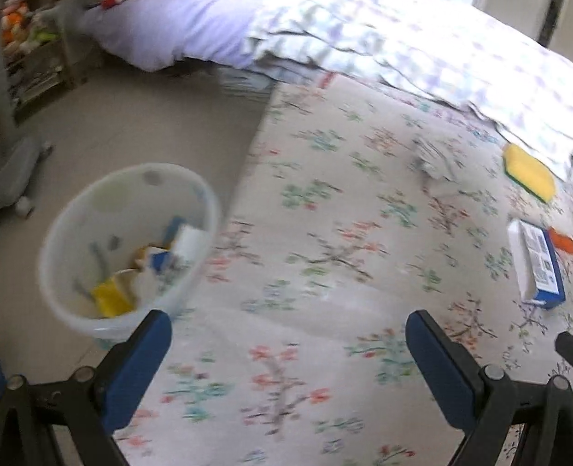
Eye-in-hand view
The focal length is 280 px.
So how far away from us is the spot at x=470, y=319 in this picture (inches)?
About 7 in from the camera.
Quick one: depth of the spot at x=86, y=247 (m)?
Looks like 0.27 m.
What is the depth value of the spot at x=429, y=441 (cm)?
The camera is 13 cm from the spot at x=429, y=441.
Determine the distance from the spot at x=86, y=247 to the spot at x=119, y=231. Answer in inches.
approx 2 in
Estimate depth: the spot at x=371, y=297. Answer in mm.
The spot at x=371, y=297 sits about 191 mm away.
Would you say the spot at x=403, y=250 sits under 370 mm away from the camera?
yes
